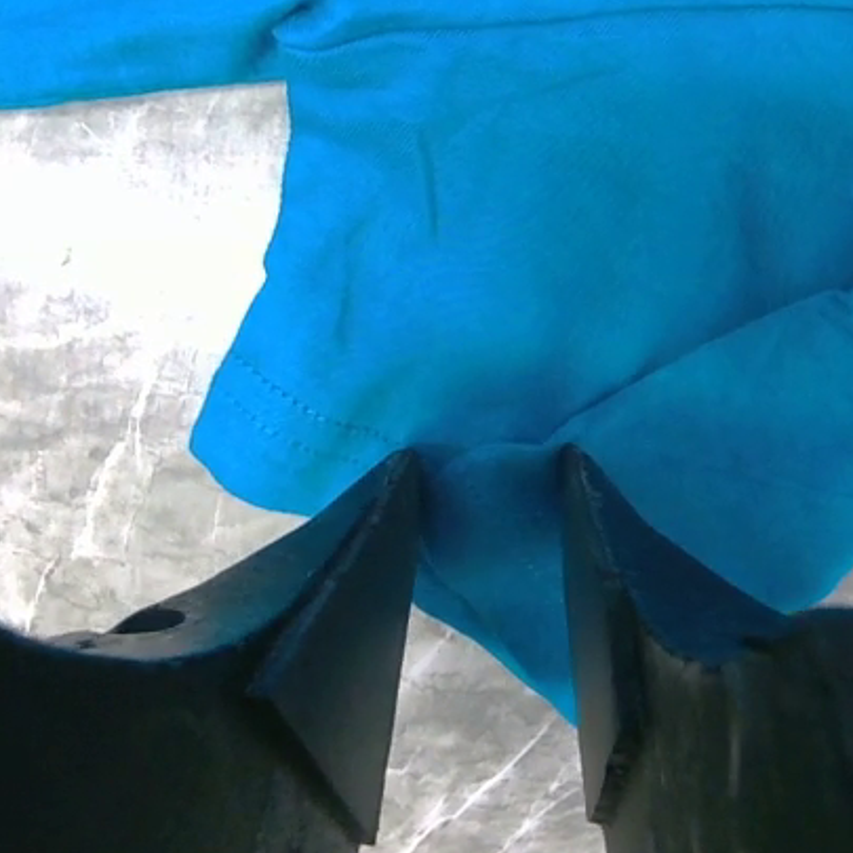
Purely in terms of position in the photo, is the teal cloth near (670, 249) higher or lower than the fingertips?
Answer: The teal cloth near (670, 249) is higher in the photo.
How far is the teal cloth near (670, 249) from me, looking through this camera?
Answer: I'd estimate 5.4 inches.
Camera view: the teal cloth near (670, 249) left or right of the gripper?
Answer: Right, that's it.
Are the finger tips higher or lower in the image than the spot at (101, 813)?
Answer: In the image, the finger tips appear higher than the spot at (101, 813).
